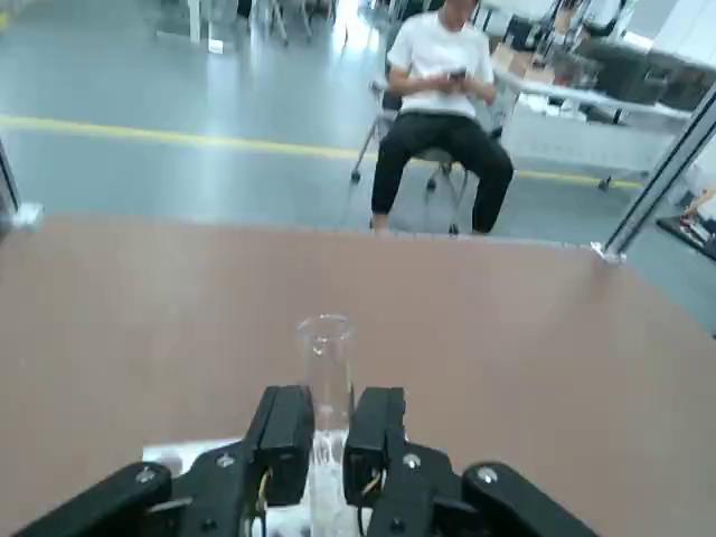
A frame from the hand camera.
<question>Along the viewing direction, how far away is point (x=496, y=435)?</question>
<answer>0.53 meters.</answer>
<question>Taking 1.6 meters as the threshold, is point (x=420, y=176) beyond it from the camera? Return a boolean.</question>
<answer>True</answer>
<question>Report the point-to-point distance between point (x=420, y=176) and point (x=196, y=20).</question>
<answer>2.87 meters.</answer>
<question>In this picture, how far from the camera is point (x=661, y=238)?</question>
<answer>2.85 meters.</answer>
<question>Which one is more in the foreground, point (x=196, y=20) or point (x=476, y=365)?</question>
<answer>Point (x=476, y=365).</answer>
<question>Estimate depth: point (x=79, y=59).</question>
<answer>3.18 meters.</answer>
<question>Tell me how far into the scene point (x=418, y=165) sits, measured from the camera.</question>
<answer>2.97 meters.</answer>
